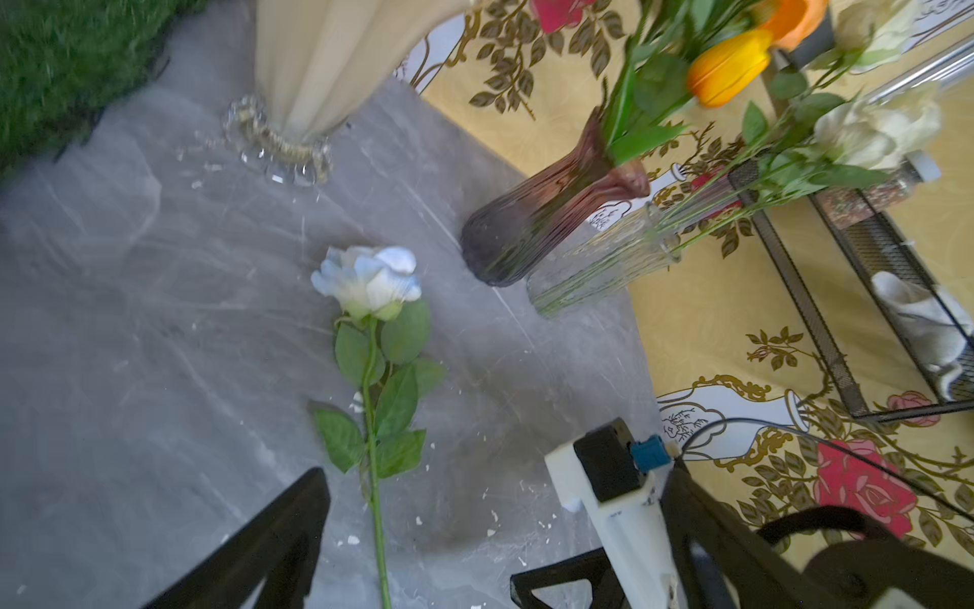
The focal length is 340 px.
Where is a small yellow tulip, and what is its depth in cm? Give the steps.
Position in the image: (728, 64)
Opposite edges: (716, 45), (748, 84)
Size in the image = sqrt((748 - 716)**2 + (84 - 45)**2) = 50 px
Real size ~ 3.2 cm
Distance from the camera = focal length * real size / size in the image = 340 * 3.2 / 50 = 21.8 cm
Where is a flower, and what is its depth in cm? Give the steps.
Position in the image: (367, 275)
Opposite edges: (311, 281), (419, 284)
Size in the image = sqrt((419 - 311)**2 + (284 - 281)**2) = 108 px
Real size ~ 8.7 cm
Distance from the camera = focal length * real size / size in the image = 340 * 8.7 / 108 = 27.4 cm
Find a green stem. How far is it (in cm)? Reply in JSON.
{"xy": [373, 322], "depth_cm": 30.1}
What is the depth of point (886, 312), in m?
0.443
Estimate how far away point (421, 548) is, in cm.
27.8
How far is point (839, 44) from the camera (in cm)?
36.9
